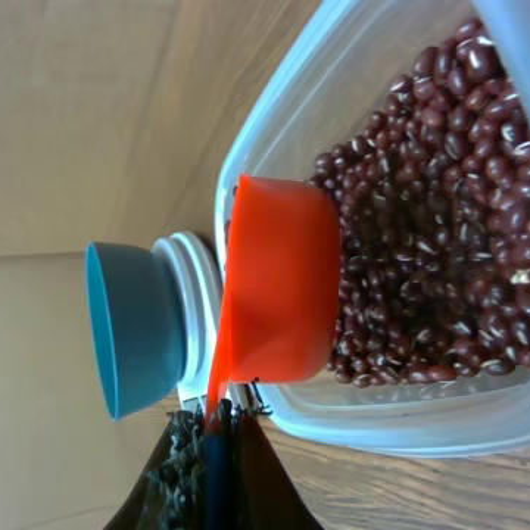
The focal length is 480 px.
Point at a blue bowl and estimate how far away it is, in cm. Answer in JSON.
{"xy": [136, 314], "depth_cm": 38.2}
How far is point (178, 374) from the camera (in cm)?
42.3
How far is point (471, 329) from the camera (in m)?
0.14
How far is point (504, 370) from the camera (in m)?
0.12
